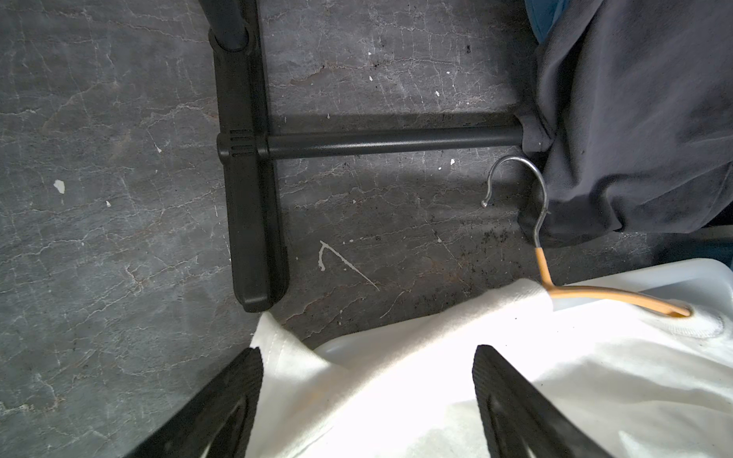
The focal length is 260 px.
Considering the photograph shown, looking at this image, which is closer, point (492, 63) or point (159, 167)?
point (159, 167)

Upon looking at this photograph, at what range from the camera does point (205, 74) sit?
0.732 feet

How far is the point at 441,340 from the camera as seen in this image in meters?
0.130

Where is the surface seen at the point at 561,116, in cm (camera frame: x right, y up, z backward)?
(17.3, 9.4, -22.8)

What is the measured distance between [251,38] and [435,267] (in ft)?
0.800

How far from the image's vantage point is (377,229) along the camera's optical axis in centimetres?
25.1

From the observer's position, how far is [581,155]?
22.2cm

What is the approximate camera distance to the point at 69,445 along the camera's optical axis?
0.197 m

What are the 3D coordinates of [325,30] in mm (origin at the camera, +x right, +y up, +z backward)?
(-40, 180, -247)

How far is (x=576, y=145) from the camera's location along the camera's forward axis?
8.68 inches

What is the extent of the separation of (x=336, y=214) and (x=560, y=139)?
8.34 inches

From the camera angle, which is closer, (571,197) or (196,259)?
(196,259)

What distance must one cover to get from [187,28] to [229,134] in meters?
0.116

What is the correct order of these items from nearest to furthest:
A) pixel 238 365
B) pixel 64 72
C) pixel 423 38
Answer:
1. pixel 238 365
2. pixel 64 72
3. pixel 423 38

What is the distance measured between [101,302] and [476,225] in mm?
329

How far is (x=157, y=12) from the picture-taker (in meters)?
0.217

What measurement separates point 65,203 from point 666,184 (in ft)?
1.742

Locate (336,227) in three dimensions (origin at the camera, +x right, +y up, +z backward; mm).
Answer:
(-28, 2, -243)

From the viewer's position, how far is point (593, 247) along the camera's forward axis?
30.6 centimetres

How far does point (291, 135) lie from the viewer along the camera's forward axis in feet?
0.677

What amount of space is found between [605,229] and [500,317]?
0.229 m

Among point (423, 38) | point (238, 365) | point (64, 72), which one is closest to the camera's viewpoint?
point (238, 365)

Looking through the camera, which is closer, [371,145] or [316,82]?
[371,145]
